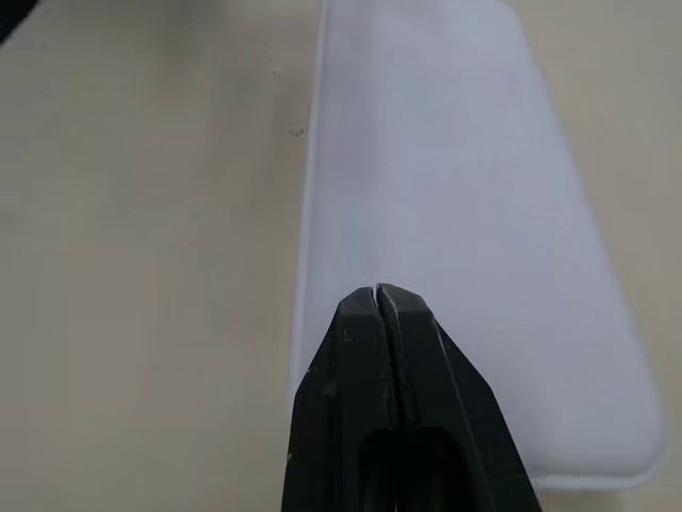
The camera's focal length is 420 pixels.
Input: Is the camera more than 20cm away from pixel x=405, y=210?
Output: no
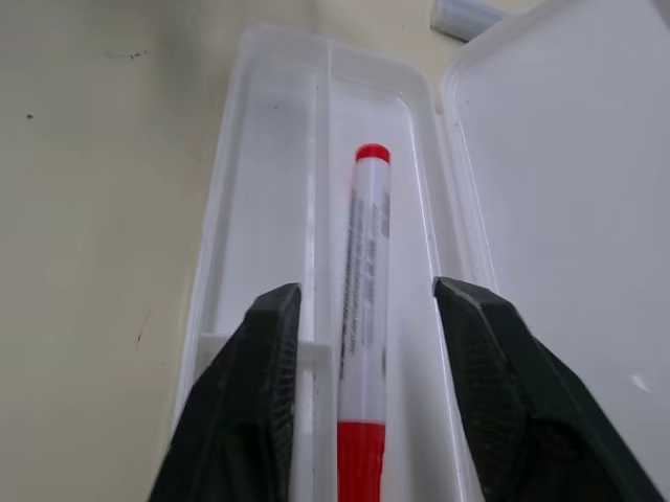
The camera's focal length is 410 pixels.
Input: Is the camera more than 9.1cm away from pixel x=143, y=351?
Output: yes
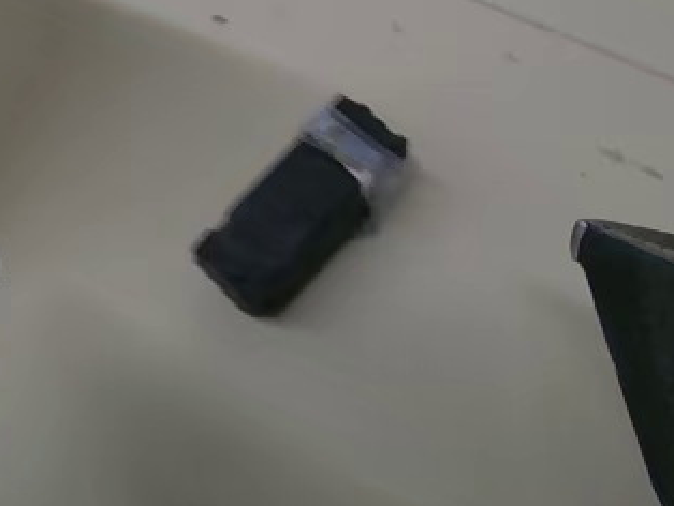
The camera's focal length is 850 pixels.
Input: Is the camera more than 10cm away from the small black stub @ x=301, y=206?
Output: yes
